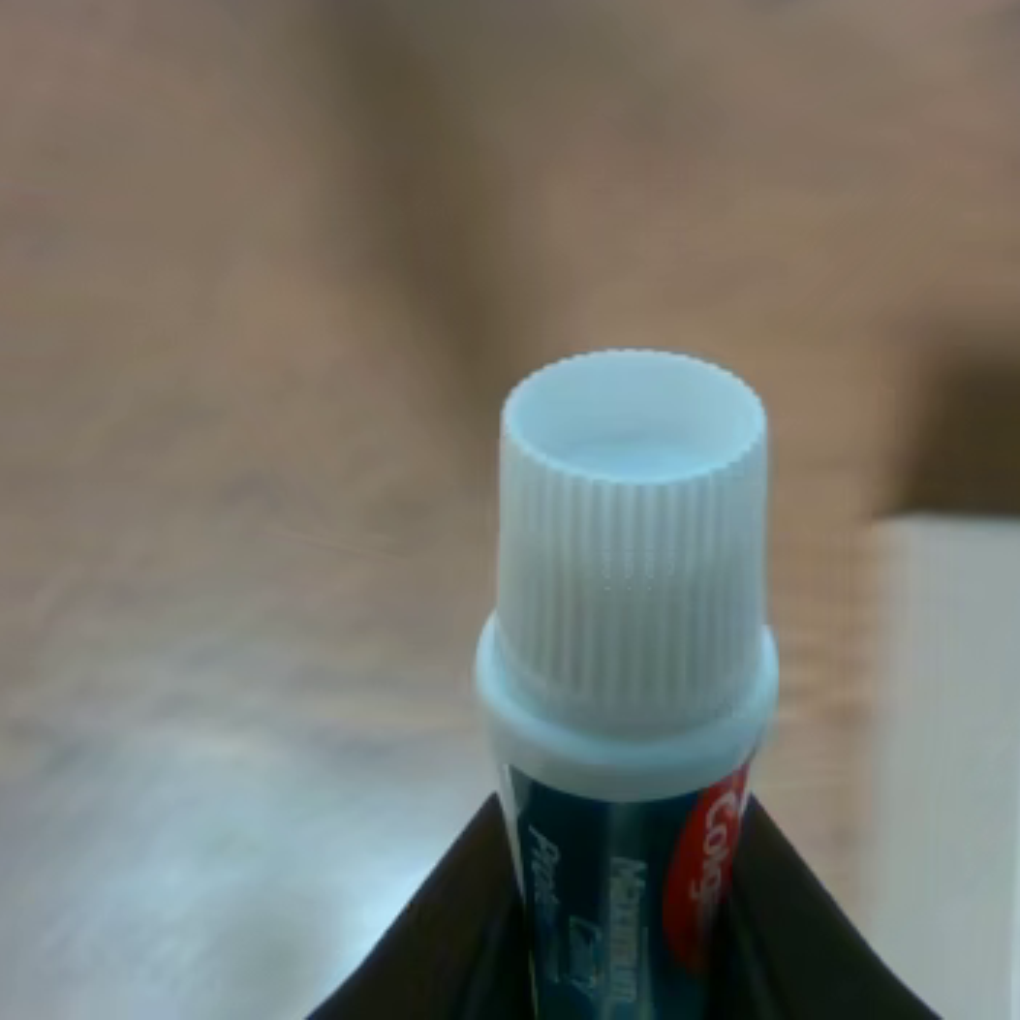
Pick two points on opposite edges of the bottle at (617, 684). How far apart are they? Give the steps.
Physical size ~ 1.8 cm
Opposite edges: (478, 684), (777, 684)
Size in pixels = 777 - 478 = 299 px
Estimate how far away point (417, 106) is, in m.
0.28
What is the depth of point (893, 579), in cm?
32.8
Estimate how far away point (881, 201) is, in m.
0.32
